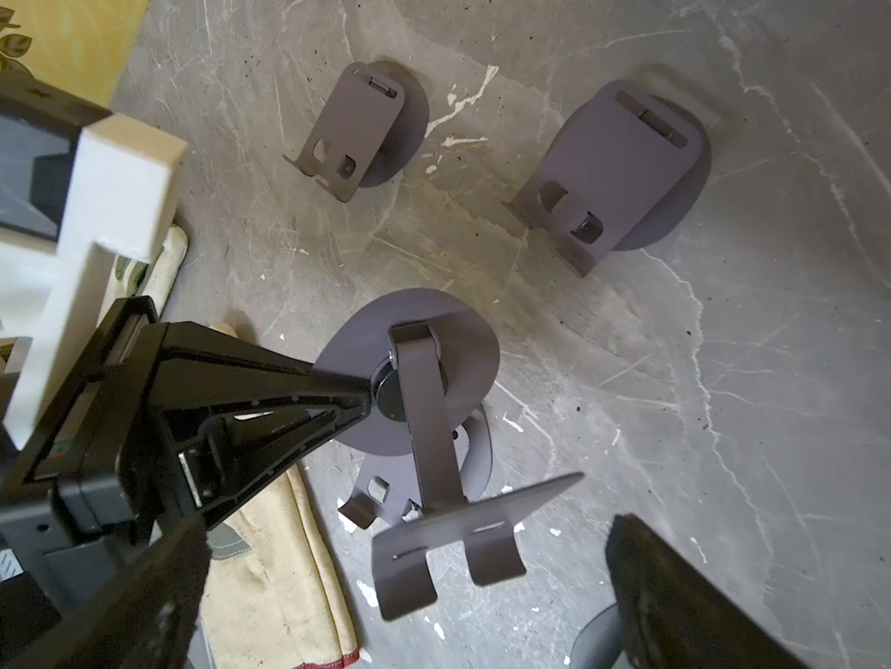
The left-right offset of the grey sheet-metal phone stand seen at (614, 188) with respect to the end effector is 10.8 cm right.
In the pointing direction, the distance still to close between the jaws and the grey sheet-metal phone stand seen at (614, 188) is 15.4 cm.
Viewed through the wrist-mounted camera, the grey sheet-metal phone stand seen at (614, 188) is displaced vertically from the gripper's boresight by 4.2 cm up.
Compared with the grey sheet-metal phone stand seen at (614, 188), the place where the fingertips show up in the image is lower.
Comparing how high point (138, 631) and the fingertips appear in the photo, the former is lower.
